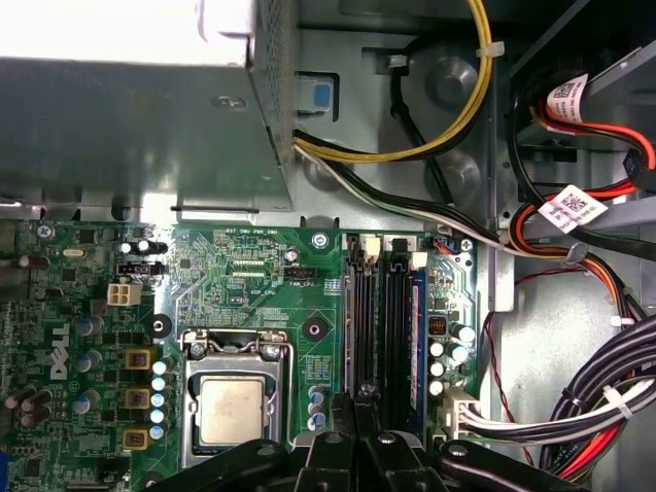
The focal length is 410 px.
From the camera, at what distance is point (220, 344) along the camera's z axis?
0.639 feet

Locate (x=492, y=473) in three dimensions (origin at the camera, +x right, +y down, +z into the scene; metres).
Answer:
(0.036, 0.049, 0.087)

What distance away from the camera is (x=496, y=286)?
0.686 feet

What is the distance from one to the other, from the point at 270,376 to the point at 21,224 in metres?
0.141

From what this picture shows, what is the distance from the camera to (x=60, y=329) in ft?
0.634

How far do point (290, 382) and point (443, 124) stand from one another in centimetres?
15.4

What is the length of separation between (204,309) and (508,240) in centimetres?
14.7

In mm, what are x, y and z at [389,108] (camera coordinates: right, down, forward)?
(33, -73, 218)

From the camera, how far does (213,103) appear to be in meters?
0.074

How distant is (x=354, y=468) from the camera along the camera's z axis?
0.319 ft

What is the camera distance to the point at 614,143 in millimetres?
204

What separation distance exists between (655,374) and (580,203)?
0.242ft

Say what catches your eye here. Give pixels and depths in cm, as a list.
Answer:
- green motherboard [256,272]: 19.9 cm
- processor socket [233,409]: 18.9 cm

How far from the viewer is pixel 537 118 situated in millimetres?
166

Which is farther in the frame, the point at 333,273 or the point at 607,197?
the point at 333,273

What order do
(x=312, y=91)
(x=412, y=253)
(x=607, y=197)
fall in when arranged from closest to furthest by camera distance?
(x=607, y=197) < (x=412, y=253) < (x=312, y=91)

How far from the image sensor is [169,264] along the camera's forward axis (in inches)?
7.77
